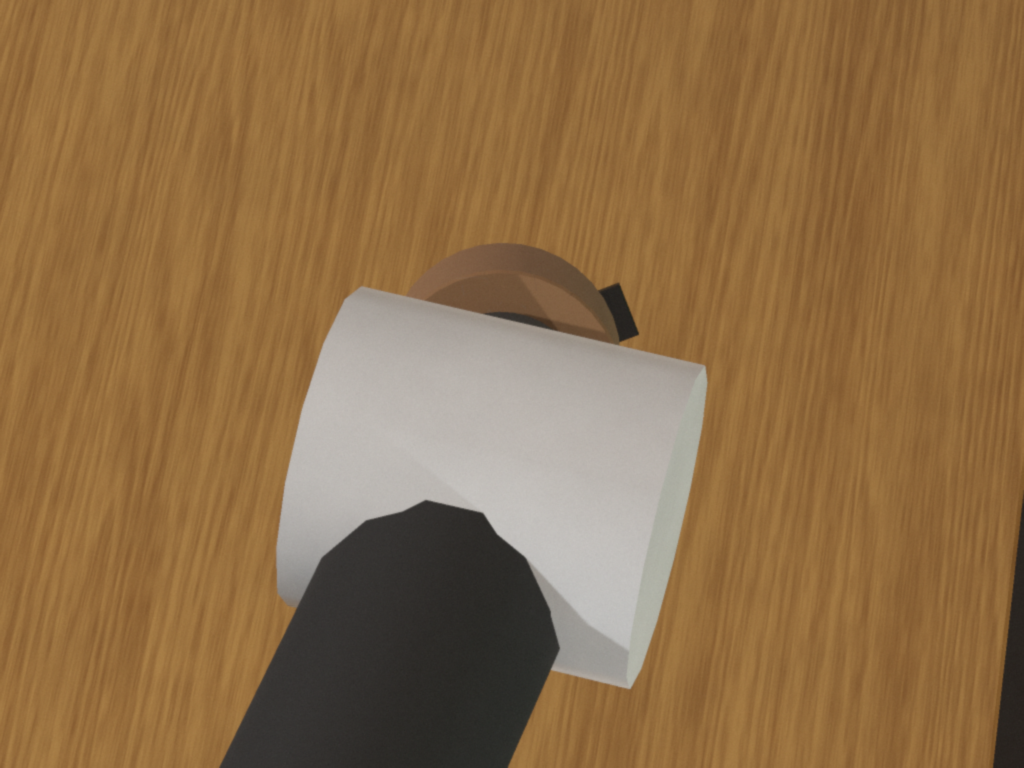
[INFO] farther of the surface at <484, 551> and the surface at <348, 193>: surface at <348, 193>
[INFO] the surface at <356, 541>/the surface at <128, 385> farther from lens: surface at <128, 385>
[INFO] the surface at <436, 402> distance from lens (m): 1.04
[INFO] camera proximity the surface at <569, 292> vs the surface at <353, 268>: surface at <569, 292>
[INFO] the surface at <353, 268> to the surface at <569, 292> dist (m): 0.54
[INFO] Distance (the surface at <436, 402>, the surface at <356, 541>) (m): 0.04
